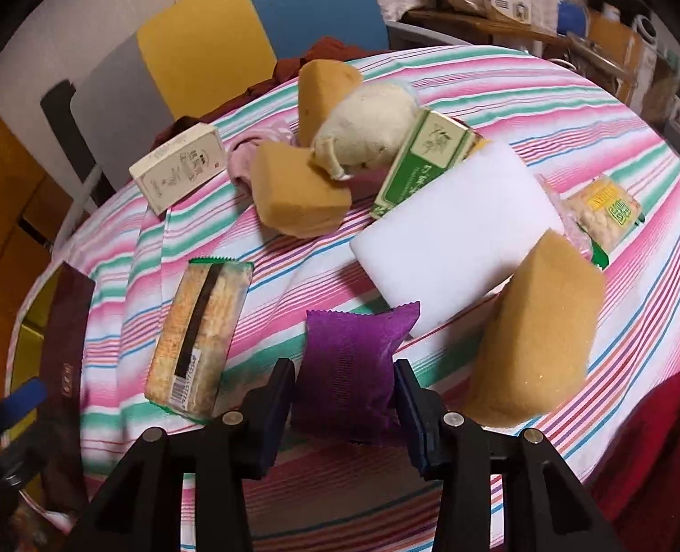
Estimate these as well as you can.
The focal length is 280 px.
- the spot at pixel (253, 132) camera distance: 18.9 cm.
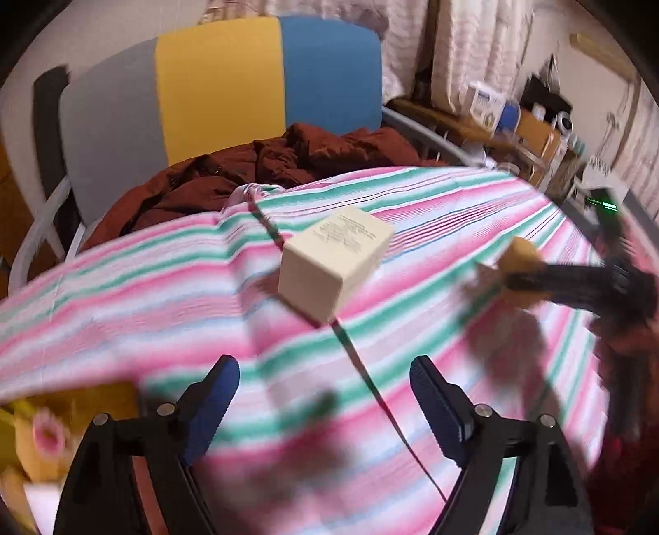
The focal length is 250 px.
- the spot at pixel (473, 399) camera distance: 17.1 cm.
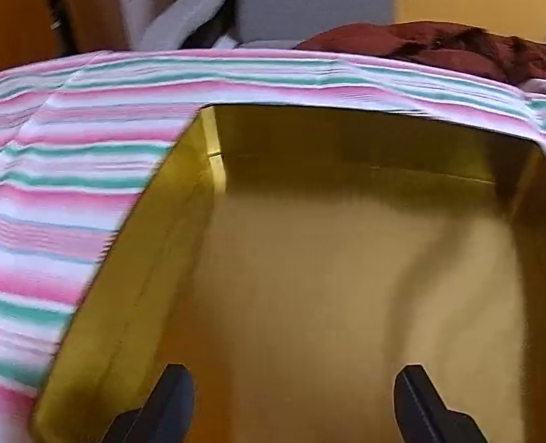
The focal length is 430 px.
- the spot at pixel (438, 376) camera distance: 21.7 cm.
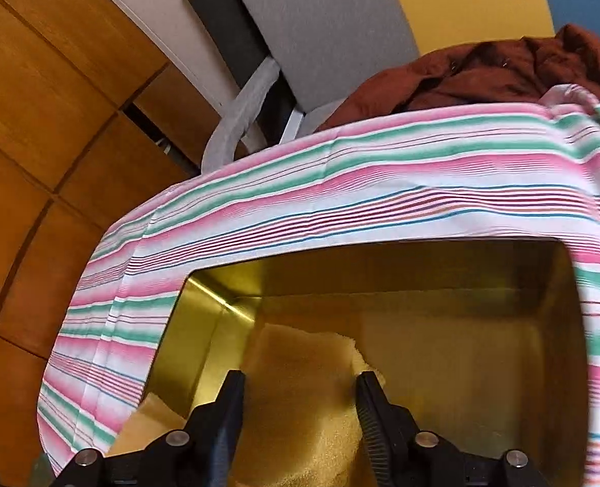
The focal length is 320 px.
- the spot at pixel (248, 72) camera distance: 91.3 cm.
